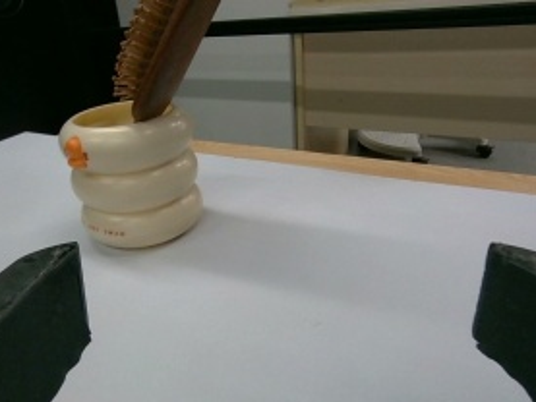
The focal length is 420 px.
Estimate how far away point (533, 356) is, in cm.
7.9
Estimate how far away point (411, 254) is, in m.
0.302
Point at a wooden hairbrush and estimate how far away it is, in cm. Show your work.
Position in the image: (171, 22)
Edges: (127, 37), (188, 65)
Apparent size = √((188 − 127)² + (65 − 37)²) = 67 px
Actual size ≈ 4.4 cm
Distance from the camera = focal length × actual size ÷ apparent size = 420 × 4.4 ÷ 67 = 27.6 cm
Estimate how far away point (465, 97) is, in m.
1.258
